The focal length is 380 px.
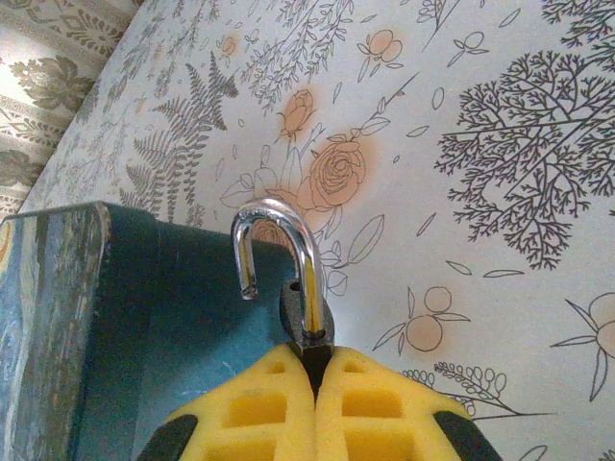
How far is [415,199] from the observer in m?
0.123

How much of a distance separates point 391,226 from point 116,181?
0.238 meters

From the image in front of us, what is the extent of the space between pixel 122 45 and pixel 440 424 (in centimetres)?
38.1

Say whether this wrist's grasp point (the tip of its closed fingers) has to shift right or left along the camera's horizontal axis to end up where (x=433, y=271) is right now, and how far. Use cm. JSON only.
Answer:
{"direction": "right", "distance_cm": 3.7}

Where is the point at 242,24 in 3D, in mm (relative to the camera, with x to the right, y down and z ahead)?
(-38, -115, 208)

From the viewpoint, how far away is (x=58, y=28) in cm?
32.6

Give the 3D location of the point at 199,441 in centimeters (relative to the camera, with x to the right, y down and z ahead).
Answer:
(-1.7, 3.3, 5.7)

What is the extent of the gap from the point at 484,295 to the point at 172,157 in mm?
198

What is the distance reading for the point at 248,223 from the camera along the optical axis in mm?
89

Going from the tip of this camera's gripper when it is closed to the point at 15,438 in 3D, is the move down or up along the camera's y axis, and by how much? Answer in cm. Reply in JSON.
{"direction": "down", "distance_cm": 2.5}

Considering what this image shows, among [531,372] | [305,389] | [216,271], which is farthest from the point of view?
[216,271]

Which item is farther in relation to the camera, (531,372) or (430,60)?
(430,60)

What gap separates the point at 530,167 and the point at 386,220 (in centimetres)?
4.5

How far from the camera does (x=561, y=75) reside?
0.331 feet

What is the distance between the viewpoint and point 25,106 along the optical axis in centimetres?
37.6

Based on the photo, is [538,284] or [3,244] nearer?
[538,284]

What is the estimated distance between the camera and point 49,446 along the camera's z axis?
0.303 feet

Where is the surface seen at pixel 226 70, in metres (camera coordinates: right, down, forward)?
(-0.047, -0.090, 0.211)

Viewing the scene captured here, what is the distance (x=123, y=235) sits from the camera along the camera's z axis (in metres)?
0.095

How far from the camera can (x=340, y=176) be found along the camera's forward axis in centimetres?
14.4

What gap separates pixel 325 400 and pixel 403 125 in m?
0.097

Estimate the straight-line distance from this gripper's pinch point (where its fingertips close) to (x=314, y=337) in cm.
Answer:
1.2

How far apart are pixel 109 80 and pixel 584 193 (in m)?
0.372

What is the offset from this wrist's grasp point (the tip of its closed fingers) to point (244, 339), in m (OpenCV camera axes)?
(-0.023, 0.000, 0.029)

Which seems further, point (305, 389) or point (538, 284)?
point (538, 284)

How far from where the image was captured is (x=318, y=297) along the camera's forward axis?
86 mm

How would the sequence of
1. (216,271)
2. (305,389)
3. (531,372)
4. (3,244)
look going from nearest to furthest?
1. (305,389)
2. (531,372)
3. (216,271)
4. (3,244)
